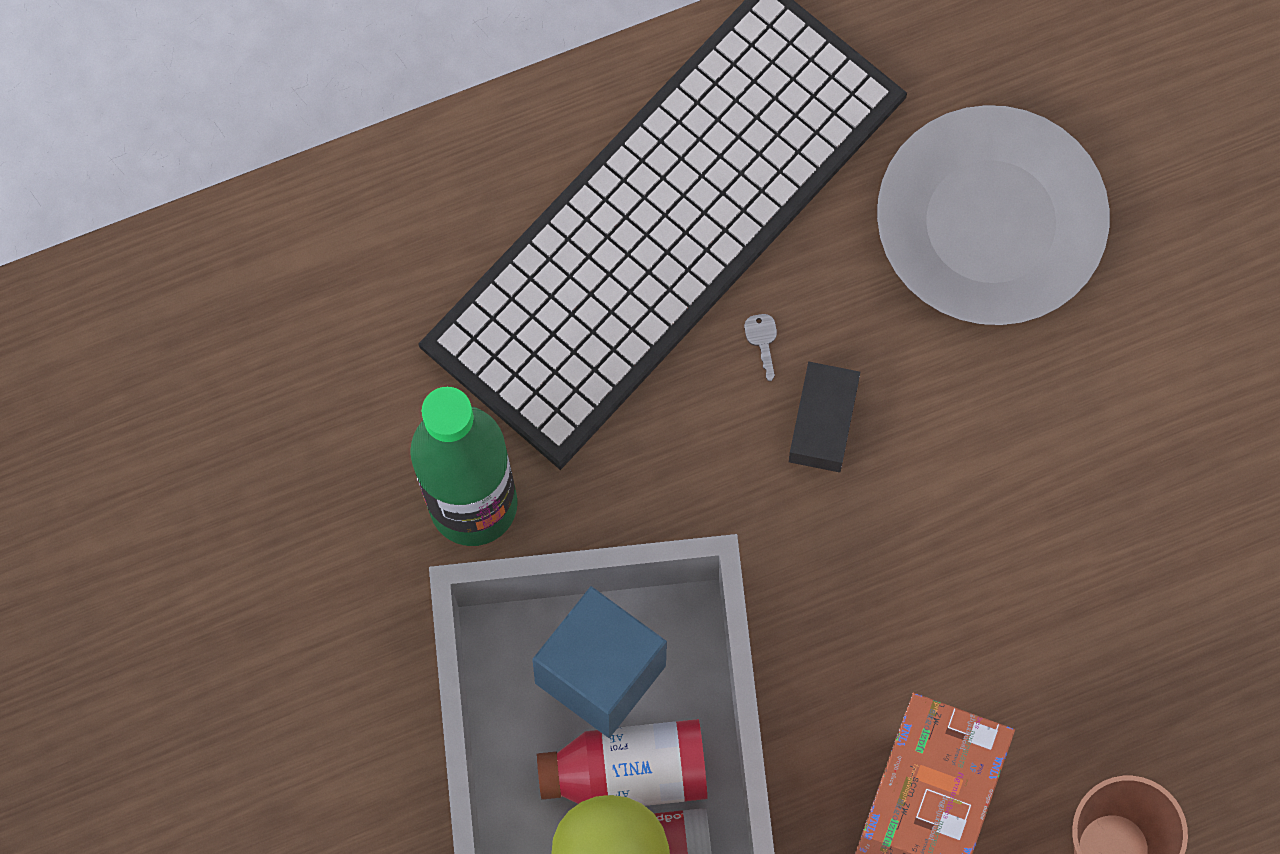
what depth is the bottle at x=629, y=765 at
Answer in m. Number only.
=> 1.97
how far apart the spot at x=1278, y=189 and the key at x=762, y=339
Answer in m. Number only.
=> 0.37
The bottle at x=629, y=765 is how far from the spot at x=802, y=446, in m? Number only.
=> 0.25
Any idea how far the plate at x=993, y=215 is from the spot at x=982, y=118, in m? Number only.
=> 0.07
what is distance of the plate at x=993, y=215 to the camera
Answer in m. Number only.
=> 2.12
